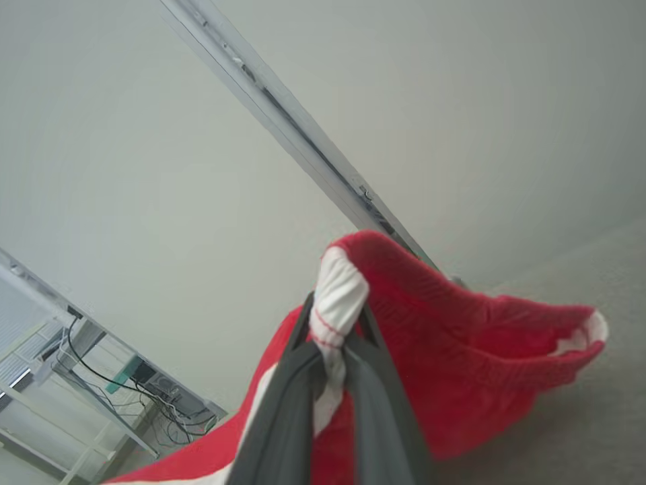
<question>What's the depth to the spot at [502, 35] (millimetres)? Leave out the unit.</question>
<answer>445</answer>
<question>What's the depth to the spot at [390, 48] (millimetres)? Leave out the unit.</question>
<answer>496</answer>
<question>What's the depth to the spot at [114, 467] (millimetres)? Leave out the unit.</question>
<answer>1697</answer>
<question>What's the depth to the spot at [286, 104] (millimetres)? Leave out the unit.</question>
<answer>586</answer>
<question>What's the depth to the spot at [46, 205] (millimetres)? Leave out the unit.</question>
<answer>857</answer>
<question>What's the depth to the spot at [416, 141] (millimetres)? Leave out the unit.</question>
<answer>548</answer>
